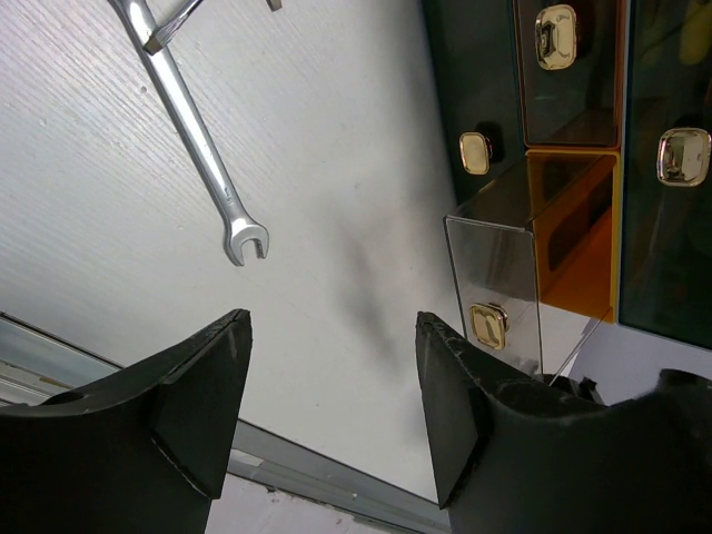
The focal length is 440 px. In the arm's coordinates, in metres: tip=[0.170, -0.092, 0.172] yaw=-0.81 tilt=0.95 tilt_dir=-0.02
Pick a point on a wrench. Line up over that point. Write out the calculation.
Wrench: pixel (243, 228)
Where the gripper would land: (153, 248)
Gap right in the picture ≈ 0.057 m
Gap up in the picture ≈ 0.006 m
Picture right, in the arm's axes = (cos(yaw), sin(yaw)) = (cos(-0.81), sin(-0.81)) = (0.689, -0.724)
Picture up, in the arm's axes = (-sin(yaw), cos(yaw)) = (0.724, 0.689)
Move = gap right · picture right + gap up · picture up = 0.057 · (0.689, -0.724) + 0.006 · (0.724, 0.689) = (0.044, -0.037) m
Goal = tip + move = (0.170, -0.092) + (0.044, -0.037) = (0.214, -0.129) m
Length of the move = √(0.044² + (-0.037)²) = 0.057 m
Lined up already (within 0.02 m)? 0.057 ≥ 0.02, so no
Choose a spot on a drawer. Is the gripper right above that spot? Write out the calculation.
Drawer: pixel (570, 43)
Where the gripper would land: (153, 248)
Gap right in the picture ≈ 0.225 m
Gap up in the picture ≈ 0.123 m
Picture right, in the arm's axes = (cos(yaw), sin(yaw)) = (cos(-0.81), sin(-0.81)) = (0.689, -0.724)
Picture up, in the arm's axes = (-sin(yaw), cos(yaw)) = (0.724, 0.689)
Move = gap right · picture right + gap up · picture up = 0.225 · (0.689, -0.724) + 0.123 · (0.724, 0.689) = (0.244, -0.078) m
Goal = tip + move = (0.170, -0.092) + (0.244, -0.078) = (0.414, -0.170) m
Length of the move = √(0.244² + (-0.078)²) = 0.256 m
Lined up (within 0.02 m)? 0.256 ≥ 0.02, so no
